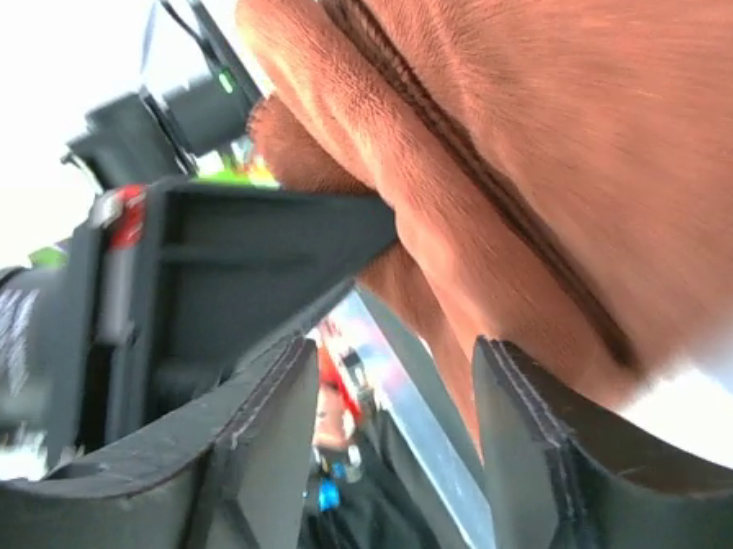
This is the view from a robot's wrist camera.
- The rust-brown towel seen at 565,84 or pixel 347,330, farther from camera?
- pixel 347,330
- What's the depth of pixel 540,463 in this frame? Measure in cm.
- roughly 8.6 centimetres
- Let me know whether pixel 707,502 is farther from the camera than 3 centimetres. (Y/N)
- Y
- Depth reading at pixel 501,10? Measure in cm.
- roughly 11.5 centimetres
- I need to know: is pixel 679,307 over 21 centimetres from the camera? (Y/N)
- N
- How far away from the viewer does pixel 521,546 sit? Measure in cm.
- roughly 10.3 centimetres
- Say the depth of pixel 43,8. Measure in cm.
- roughly 71.1 centimetres
